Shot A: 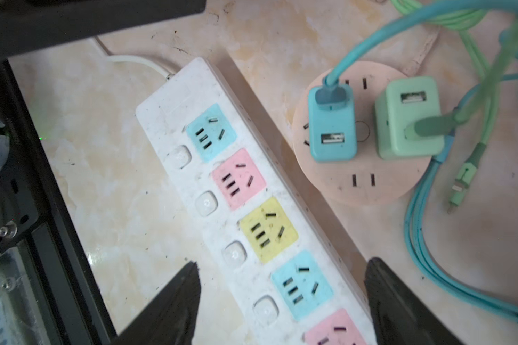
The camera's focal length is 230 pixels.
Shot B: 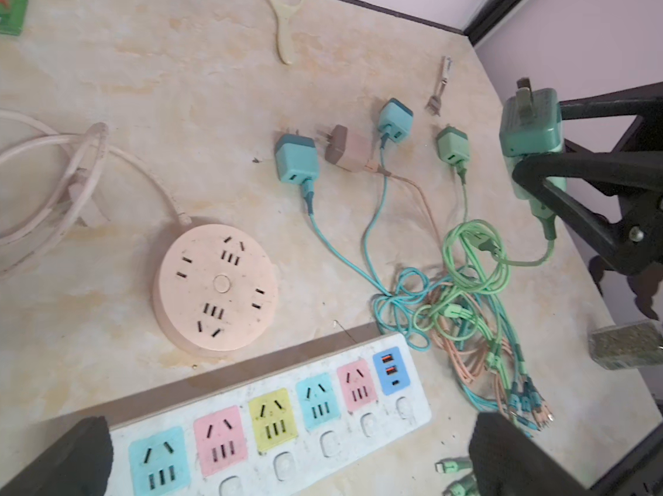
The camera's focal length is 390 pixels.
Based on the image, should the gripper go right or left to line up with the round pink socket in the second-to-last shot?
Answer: right
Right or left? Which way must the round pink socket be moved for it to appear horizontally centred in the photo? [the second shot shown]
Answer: right
